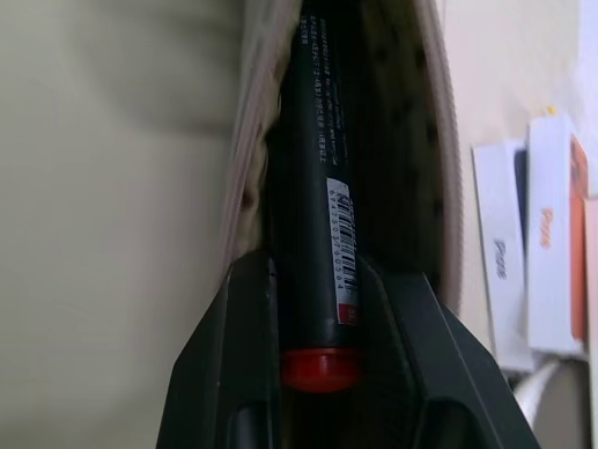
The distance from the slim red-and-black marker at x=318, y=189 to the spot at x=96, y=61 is 3.3 in.
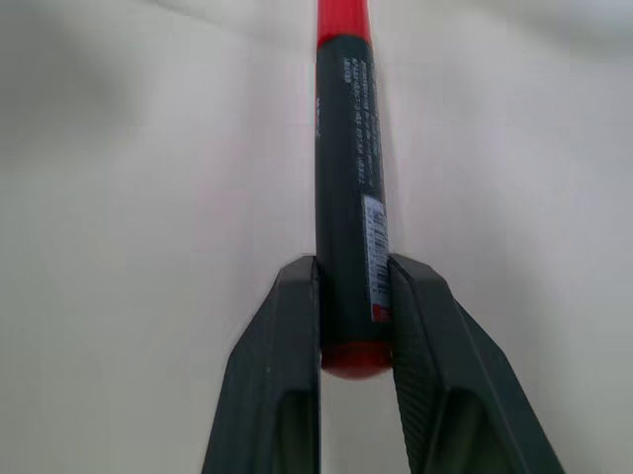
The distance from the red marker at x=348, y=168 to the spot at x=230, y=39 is 4.4 in.
